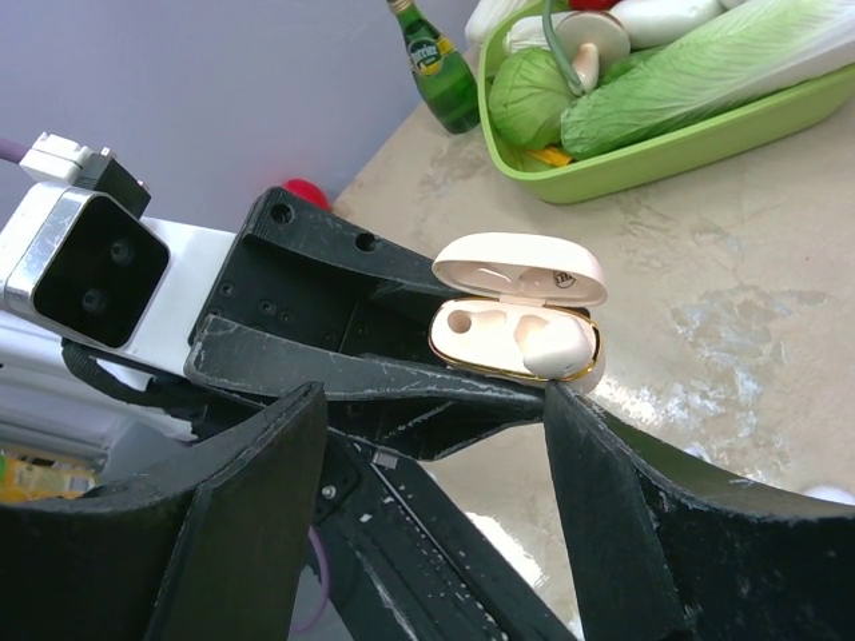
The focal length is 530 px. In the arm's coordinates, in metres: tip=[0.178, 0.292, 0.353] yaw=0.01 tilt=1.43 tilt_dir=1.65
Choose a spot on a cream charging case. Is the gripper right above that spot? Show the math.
Cream charging case: pixel (527, 281)
Spot straight below the gripper: (454, 408)
Error right in the image ≈ 0.029 m
Error up in the image ≈ 0.032 m
Image right, in the arm's axes = (cos(yaw), sin(yaw)) = (cos(0.01), sin(0.01)) = (1.000, 0.010)
Image up, in the arm's axes = (-sin(yaw), cos(yaw)) = (-0.010, 1.000)
Move = error right × image right + error up × image up = 0.029 × (1.000, 0.010) + 0.032 × (-0.010, 1.000) = (0.029, 0.032) m
New position = tip + move = (0.178, 0.292) + (0.029, 0.032) = (0.207, 0.324) m
Distance to move = √(0.029² + 0.032²) = 0.043 m
Lined up (within 0.02 m)? 0.043 ≥ 0.02, so no
